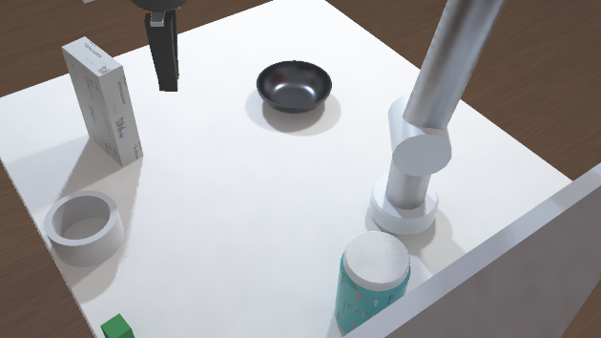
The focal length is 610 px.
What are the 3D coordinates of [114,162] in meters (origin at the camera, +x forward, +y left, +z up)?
(0.950, 0.291, 0.010)

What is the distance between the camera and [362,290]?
67.2 centimetres

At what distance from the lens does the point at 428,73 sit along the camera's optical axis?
0.696 m

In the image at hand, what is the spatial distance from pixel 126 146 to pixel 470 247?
530mm

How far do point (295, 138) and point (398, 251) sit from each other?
361 millimetres

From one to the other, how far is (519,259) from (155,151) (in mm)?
591

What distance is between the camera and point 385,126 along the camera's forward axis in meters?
1.023

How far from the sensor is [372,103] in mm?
1063

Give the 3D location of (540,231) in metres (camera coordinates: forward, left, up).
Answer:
(0.588, -0.233, -0.061)

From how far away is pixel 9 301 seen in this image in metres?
1.530

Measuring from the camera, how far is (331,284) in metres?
0.805

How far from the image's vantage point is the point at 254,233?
0.860 m

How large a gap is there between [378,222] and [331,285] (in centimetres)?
12.3

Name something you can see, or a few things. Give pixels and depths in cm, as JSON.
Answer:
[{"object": "box", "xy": [103, 100], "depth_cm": 84.7}, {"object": "block", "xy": [118, 334], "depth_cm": 70.7}, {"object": "jar", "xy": [370, 278], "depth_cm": 66.2}, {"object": "bowl", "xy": [294, 86], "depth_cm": 108.5}]

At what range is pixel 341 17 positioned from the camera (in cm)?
125.0

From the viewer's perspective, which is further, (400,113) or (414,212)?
(414,212)
